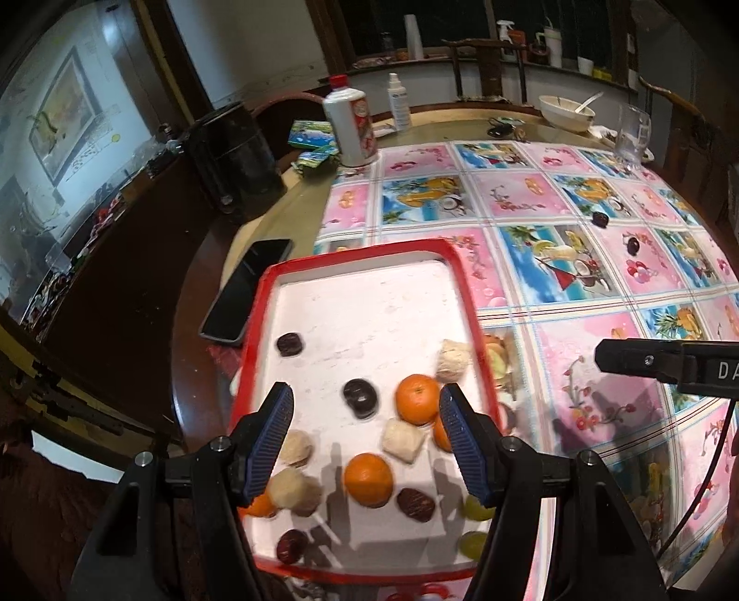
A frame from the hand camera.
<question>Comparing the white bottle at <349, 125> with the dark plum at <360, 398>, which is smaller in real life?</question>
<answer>dark plum</answer>
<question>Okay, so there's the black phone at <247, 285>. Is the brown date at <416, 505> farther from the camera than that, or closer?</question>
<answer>closer</answer>
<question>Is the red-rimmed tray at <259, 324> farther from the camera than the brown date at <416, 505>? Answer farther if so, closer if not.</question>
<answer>farther</answer>
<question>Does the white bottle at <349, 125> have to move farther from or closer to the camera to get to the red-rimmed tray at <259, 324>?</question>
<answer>closer</answer>
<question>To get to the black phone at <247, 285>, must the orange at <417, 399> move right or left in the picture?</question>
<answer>left</answer>
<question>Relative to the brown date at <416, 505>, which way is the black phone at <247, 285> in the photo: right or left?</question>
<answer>left</answer>
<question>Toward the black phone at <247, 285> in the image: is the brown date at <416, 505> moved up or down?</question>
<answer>up</answer>
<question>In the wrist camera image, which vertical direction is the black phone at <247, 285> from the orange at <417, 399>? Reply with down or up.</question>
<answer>up</answer>
